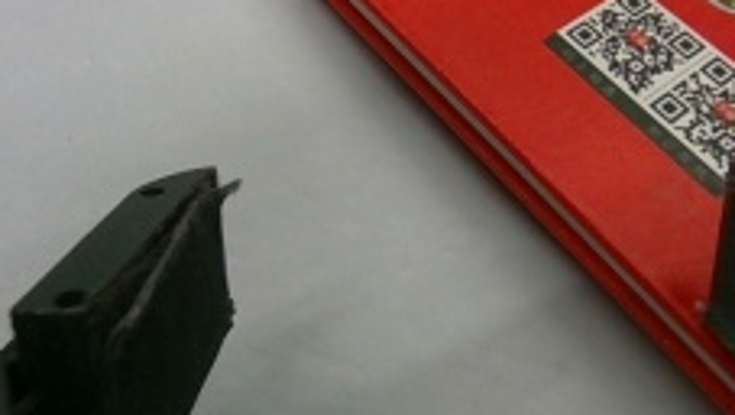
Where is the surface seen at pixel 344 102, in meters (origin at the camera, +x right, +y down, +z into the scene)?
(-0.005, -0.022, 0.148)

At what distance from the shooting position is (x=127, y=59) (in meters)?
0.15

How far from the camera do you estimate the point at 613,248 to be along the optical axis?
10.0cm

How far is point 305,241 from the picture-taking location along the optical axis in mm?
132

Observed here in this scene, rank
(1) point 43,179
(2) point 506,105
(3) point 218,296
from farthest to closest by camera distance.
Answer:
(1) point 43,179 > (2) point 506,105 > (3) point 218,296

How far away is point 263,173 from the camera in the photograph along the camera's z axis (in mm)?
139

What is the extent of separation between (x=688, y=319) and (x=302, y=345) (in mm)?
62

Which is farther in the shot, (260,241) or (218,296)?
(260,241)

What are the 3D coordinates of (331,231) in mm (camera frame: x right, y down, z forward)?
(-7, 4, 133)

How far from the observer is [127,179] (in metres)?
0.14

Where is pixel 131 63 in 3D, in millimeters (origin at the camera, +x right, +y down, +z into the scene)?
(-50, -31, 151)

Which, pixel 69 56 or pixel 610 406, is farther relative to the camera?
pixel 69 56

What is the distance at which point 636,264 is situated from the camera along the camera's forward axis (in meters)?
0.10

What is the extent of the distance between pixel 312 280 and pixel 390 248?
0.01 meters

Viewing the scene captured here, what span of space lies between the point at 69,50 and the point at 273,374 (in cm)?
8.4

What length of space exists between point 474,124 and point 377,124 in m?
0.03

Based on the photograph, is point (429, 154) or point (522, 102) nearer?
point (522, 102)

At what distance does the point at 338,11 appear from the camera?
155 millimetres

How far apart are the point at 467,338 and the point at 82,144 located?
0.08m

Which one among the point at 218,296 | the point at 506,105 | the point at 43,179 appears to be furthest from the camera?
the point at 43,179

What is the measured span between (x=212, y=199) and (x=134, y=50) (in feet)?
0.26

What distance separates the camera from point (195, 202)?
0.277 feet

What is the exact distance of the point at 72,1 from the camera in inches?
6.27
